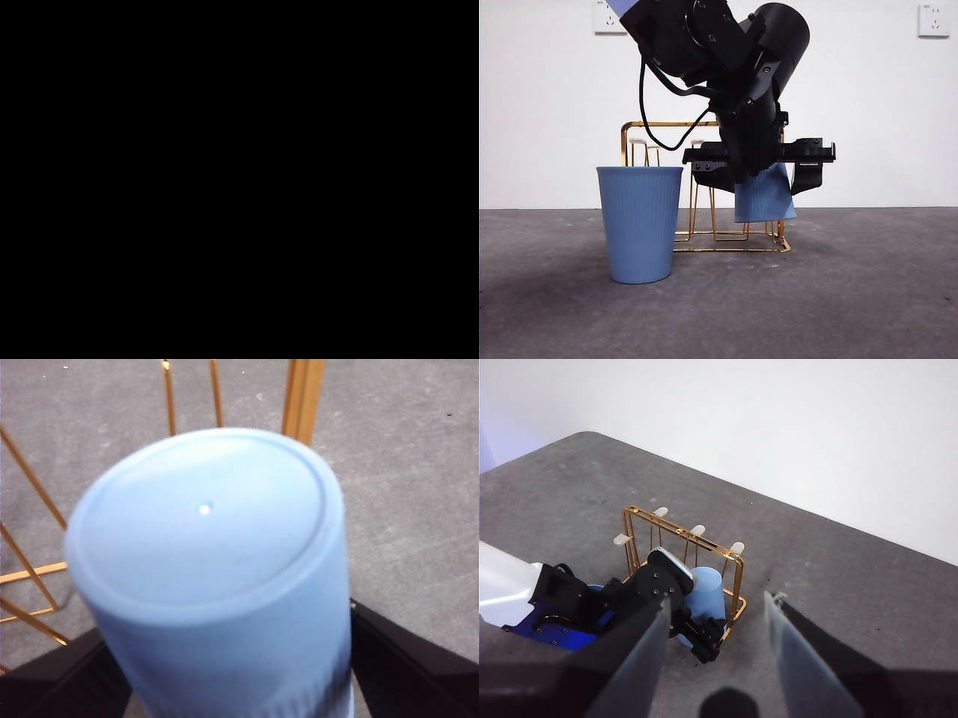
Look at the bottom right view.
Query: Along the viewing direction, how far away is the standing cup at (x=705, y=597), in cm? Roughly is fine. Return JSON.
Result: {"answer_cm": 47}
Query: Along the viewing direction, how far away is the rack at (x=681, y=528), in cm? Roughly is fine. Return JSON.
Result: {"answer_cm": 51}
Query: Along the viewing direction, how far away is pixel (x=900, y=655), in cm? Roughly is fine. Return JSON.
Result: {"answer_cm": 60}
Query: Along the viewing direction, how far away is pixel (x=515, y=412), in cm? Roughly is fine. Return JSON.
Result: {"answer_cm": 116}
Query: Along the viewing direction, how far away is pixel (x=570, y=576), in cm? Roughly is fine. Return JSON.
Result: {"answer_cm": 35}
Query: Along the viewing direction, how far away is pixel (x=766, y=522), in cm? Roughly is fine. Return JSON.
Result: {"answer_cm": 84}
